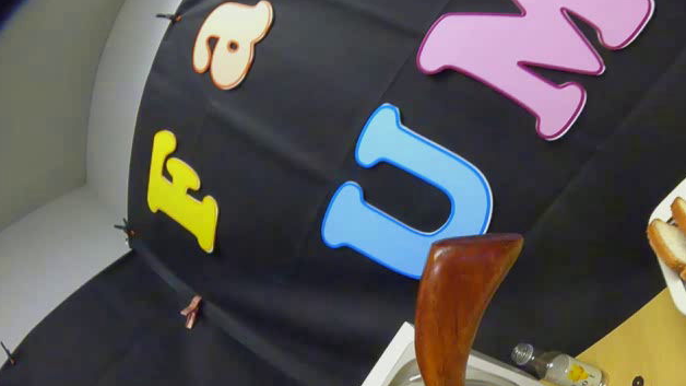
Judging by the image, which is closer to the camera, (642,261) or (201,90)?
(642,261)

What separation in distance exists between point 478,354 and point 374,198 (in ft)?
1.42

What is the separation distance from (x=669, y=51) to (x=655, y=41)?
3.1 centimetres

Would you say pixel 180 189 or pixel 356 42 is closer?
pixel 356 42

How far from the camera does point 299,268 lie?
2.447 ft

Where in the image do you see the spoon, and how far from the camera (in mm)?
[453, 319], 91 mm

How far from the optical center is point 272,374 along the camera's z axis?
2.569ft

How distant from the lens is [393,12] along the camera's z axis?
559 mm

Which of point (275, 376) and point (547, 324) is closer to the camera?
point (547, 324)

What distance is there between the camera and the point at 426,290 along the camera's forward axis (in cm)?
9.5

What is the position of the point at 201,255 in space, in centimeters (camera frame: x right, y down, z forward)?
(-37.2, 16.1, 83.6)

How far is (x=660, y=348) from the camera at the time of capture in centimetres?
32.7

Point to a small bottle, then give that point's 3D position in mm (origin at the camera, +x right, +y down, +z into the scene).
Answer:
[557, 371], at (330, 327, 415)

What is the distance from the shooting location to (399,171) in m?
0.66

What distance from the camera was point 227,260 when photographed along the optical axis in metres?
0.81

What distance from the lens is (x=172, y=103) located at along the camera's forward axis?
855mm

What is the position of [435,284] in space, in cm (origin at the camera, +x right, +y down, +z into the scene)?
(2.5, 2.9, 9.3)

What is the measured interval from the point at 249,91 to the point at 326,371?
74.8 cm

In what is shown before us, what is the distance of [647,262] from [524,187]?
30.9cm
